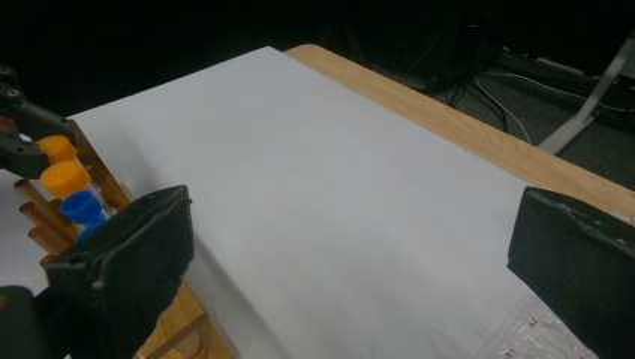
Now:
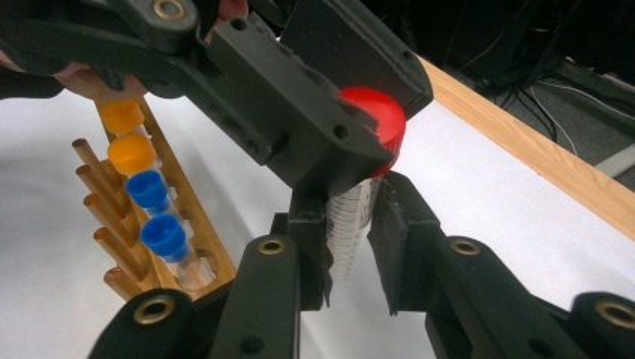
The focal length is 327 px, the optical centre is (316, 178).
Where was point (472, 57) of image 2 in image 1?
[416, 58]
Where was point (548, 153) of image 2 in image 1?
[476, 131]
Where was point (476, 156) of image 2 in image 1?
[409, 143]
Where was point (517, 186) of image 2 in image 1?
[447, 163]
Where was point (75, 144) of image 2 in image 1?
[17, 185]
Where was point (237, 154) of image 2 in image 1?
[187, 175]
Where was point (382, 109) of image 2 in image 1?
moved
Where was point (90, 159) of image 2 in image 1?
[34, 196]
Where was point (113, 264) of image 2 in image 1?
hidden
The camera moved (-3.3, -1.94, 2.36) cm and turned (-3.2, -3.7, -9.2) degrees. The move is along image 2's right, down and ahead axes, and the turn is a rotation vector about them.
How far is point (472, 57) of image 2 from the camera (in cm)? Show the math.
In image 1: (416, 58)
Lens distortion: small
Without the rotation = (416, 58) rotated by (3.2, 3.7, 9.2) degrees = (462, 54)
Parallax in x = 462 - 472 = -10 px
Pixels from centre = 462 - 316 = 146 px
Depth = (focal length * move right - pixels from centre * move ahead) / parallax = (327 * (-3.3) - 146 * 2.36) / (-10) = (-1079.1 - 344.56) / (-10) = -1423.66 / (-10) = 142.4 cm
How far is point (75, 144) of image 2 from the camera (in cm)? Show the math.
In image 1: (17, 185)
Lens distortion: small
Without the rotation = (17, 185) rotated by (3.2, 3.7, 9.2) degrees = (56, 123)
Parallax in y = 123 - 144 = -21 px
Pixels from centre = 123 - 178 = -55 px
Depth = (focal length * move down - pixels from centre * move ahead) / parallax = (327 * (-1.94) - (-55) * 2.36) / (-21) = (-634.38 - (-129.8)) / (-21) = -504.58 / (-21) = 24.0 cm
